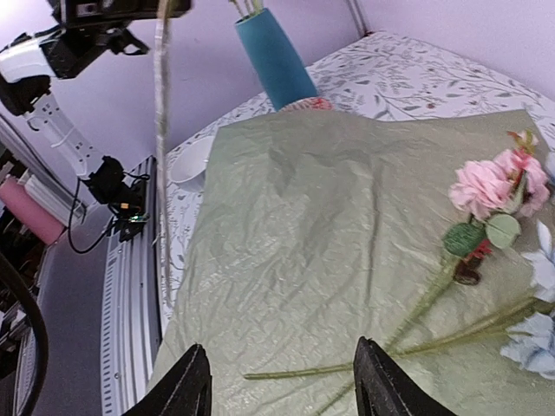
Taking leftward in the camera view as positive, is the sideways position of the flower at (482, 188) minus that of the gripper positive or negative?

Negative

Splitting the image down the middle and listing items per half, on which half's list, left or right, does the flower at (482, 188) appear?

Right

